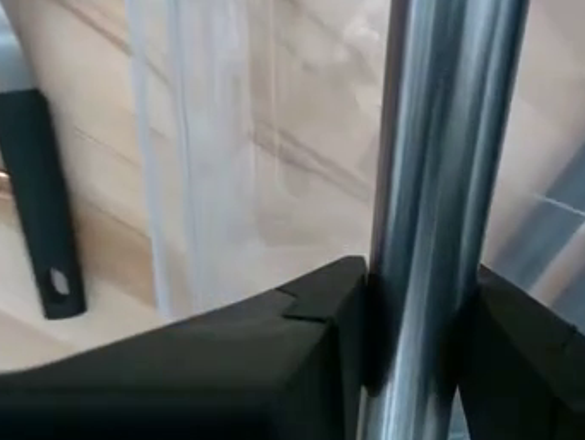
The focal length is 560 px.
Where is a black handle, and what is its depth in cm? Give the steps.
Pixel: (24, 136)
Edges: (13, 90), (75, 313)
Size in the image = √((75 − 13)² + (313 − 90)²) = 231 px
True size ≈ 11.7 cm
Distance from the camera = focal length × true size / size in the image = 560 × 11.7 / 231 = 28.4 cm
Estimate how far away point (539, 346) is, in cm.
6.9
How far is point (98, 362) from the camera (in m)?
0.050
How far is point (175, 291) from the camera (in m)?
0.315
